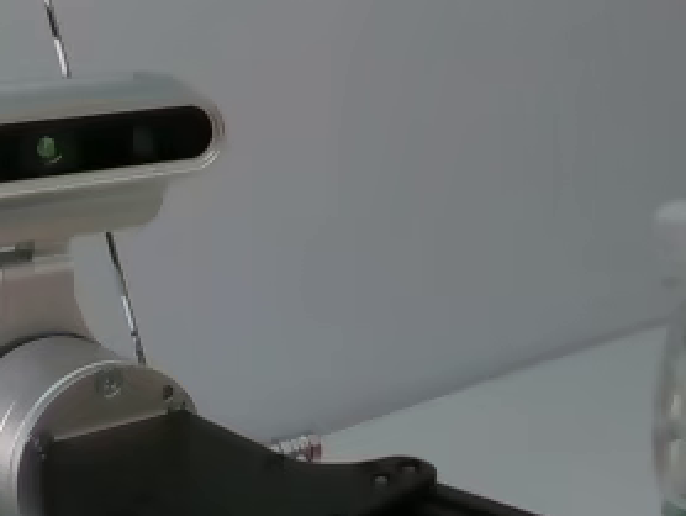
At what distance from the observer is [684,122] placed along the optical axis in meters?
0.971

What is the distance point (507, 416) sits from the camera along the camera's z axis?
2.855 feet

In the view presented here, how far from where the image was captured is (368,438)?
0.890 meters

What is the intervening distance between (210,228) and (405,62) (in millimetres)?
157

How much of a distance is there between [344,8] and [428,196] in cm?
12.8

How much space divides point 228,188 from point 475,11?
0.623 ft

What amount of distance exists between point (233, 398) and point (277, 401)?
28mm

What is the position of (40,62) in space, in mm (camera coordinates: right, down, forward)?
(-172, -111, 849)

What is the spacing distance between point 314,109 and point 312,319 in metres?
0.129

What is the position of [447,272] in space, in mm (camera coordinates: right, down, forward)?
(66, 9, 939)

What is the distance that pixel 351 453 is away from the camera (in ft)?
2.861

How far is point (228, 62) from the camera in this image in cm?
88.0

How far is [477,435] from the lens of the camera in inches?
33.35

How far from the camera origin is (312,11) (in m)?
0.890

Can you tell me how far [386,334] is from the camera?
932 millimetres

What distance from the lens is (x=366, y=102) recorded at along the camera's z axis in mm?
908

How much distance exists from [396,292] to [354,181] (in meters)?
0.076

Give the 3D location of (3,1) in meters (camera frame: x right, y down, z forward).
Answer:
(-0.191, -0.145, 0.837)
